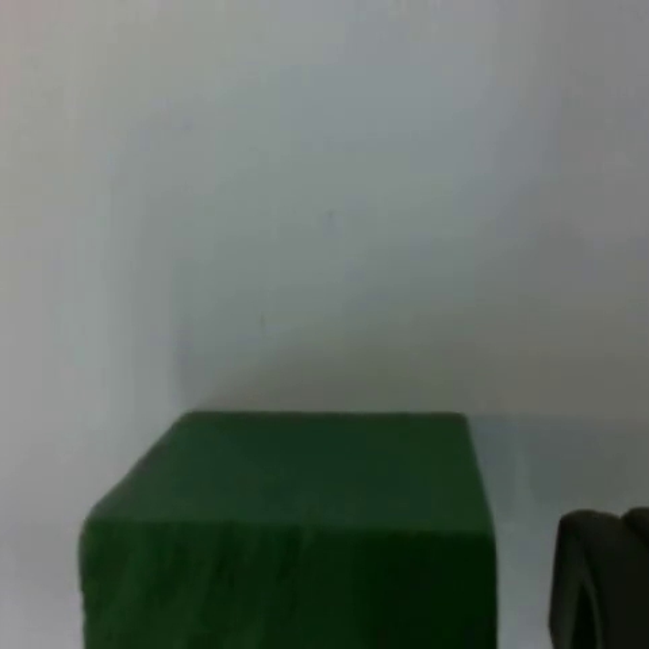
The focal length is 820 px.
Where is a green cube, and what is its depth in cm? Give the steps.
Pixel: (290, 534)
Edge pixels: (81, 530), (492, 530)
Size in the image = 492 - 81 = 411 px
True size ≈ 4.8 cm
Distance from the camera = focal length × true size / size in the image = 820 × 4.8 / 411 = 9.6 cm
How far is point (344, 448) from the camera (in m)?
0.121
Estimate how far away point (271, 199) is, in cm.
13.9
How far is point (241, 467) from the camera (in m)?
0.113
